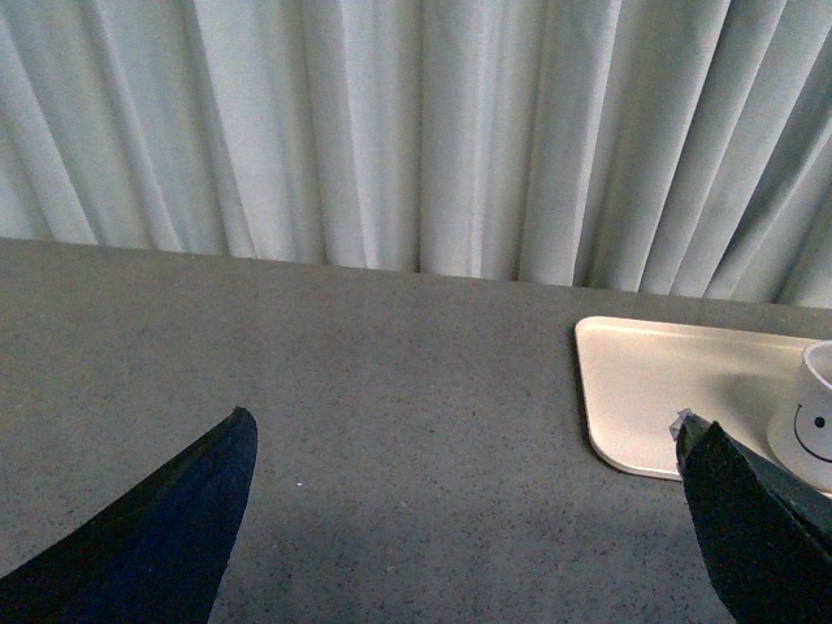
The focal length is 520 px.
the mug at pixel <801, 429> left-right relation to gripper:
right
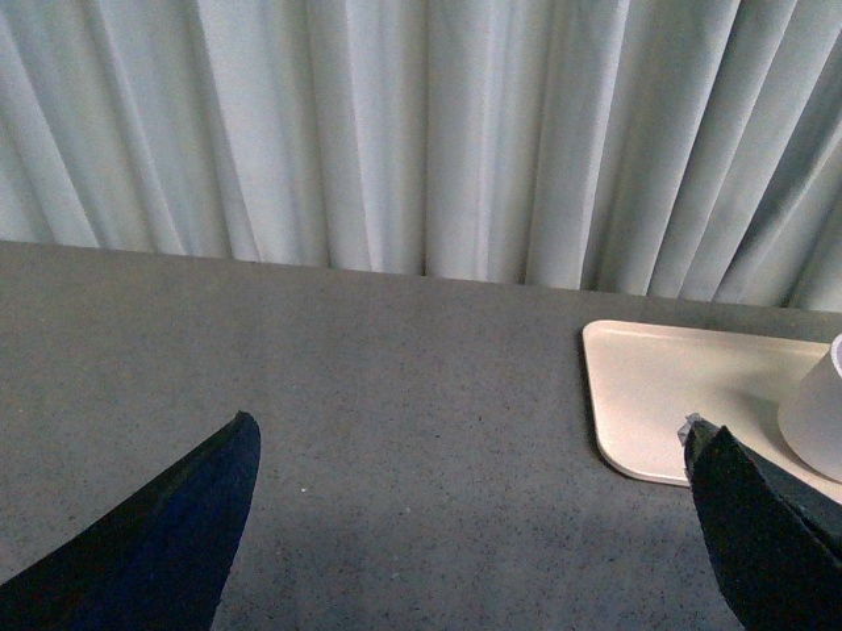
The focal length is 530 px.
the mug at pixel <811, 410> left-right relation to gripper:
right
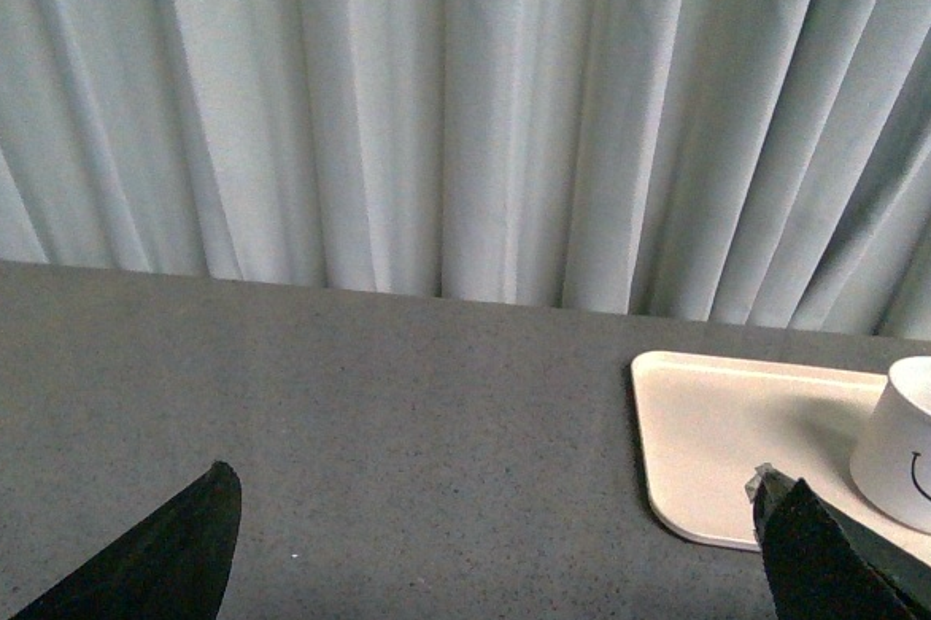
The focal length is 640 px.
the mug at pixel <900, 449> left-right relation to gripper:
right
